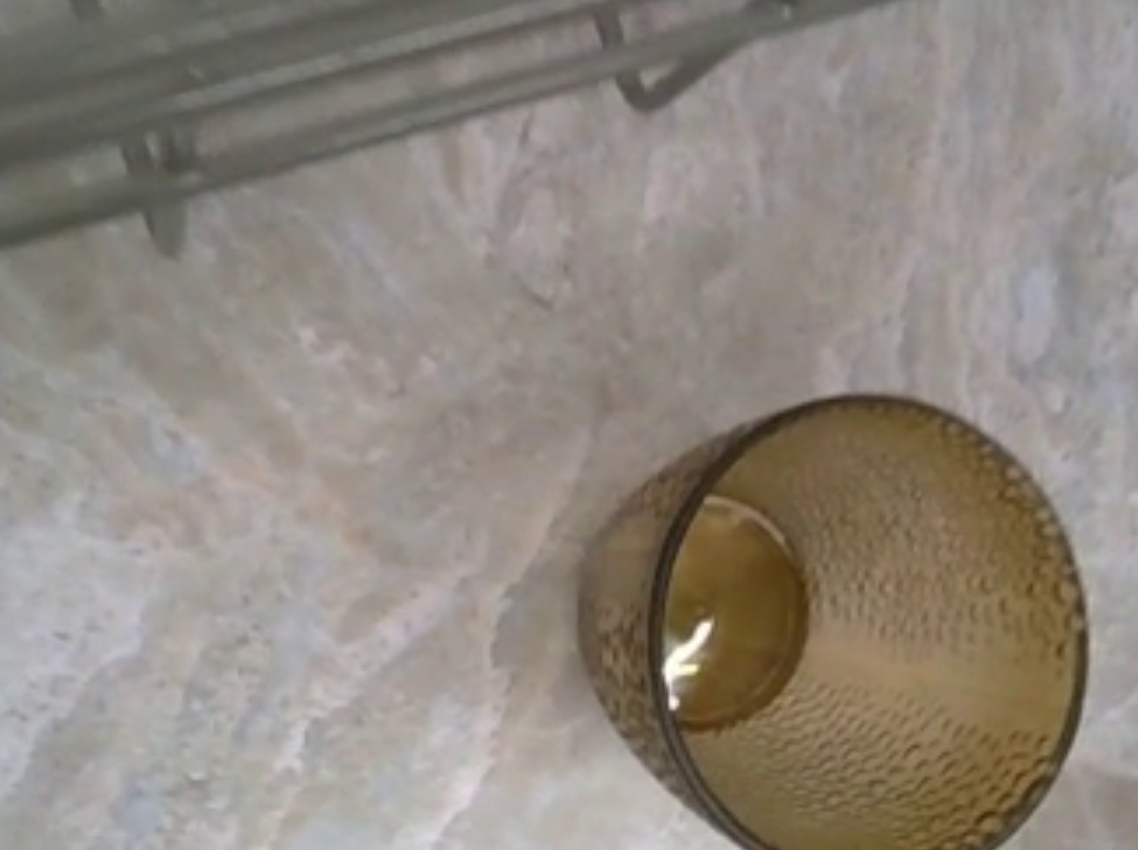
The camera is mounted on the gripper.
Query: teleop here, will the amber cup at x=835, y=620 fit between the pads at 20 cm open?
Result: yep
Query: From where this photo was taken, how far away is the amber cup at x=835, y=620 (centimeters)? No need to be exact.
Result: 28 cm
